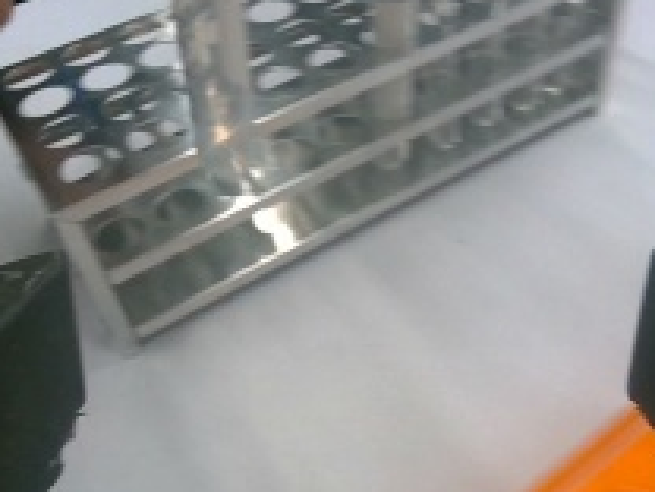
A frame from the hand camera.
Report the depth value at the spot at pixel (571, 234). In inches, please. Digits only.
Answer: 10.8
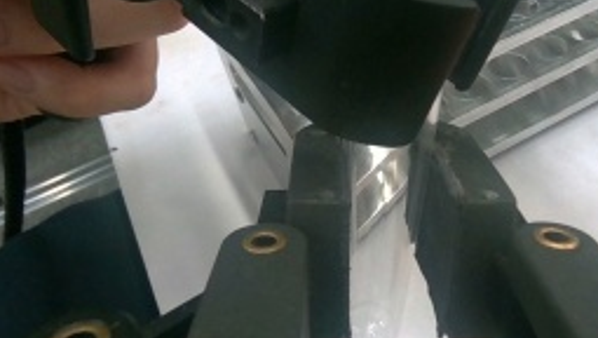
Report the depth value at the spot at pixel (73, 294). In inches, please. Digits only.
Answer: 11.5
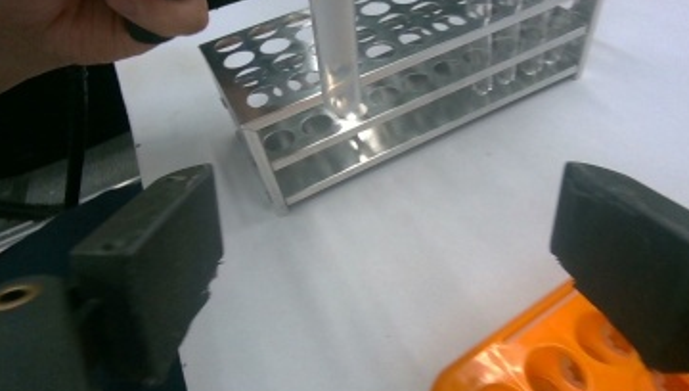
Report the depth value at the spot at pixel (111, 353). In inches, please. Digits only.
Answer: 2.7
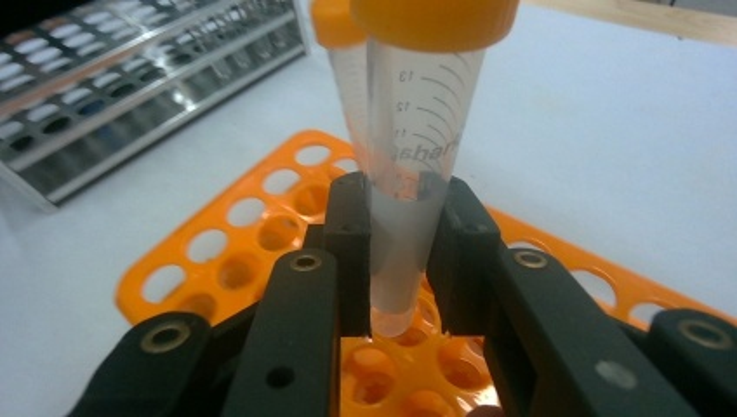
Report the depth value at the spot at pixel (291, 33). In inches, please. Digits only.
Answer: 13.2
